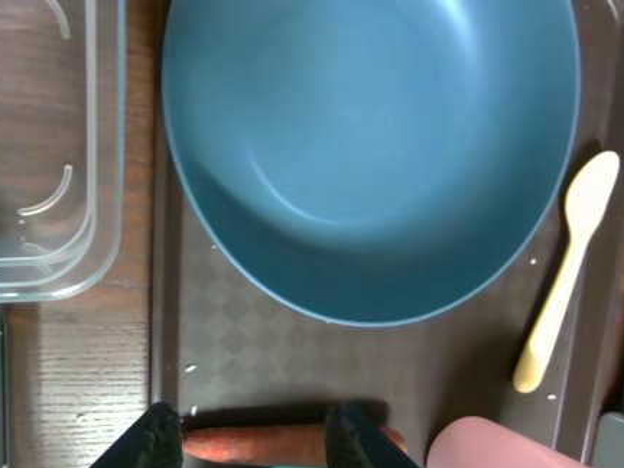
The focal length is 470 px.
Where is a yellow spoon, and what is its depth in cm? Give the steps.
Pixel: (594, 182)
Endpoints: (520, 390), (603, 151)
Apparent size = sqrt((603 - 520)^2 + (390 - 151)^2) = 253 px
Actual size ≈ 15.9 cm
Depth = focal length * actual size / apparent size = 470 * 15.9 / 253 = 29.5 cm
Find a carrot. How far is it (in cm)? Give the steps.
Pixel: (247, 445)
Endpoints: (254, 426), (254, 464)
Apparent size = 464 - 426 = 38 px
Actual size ≈ 1.9 cm
Depth = focal length * actual size / apparent size = 470 * 1.9 / 38 = 23.5 cm
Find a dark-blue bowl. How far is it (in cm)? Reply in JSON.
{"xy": [371, 116], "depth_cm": 24.8}
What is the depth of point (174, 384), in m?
0.243
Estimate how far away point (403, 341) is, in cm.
28.0
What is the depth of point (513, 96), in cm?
24.3
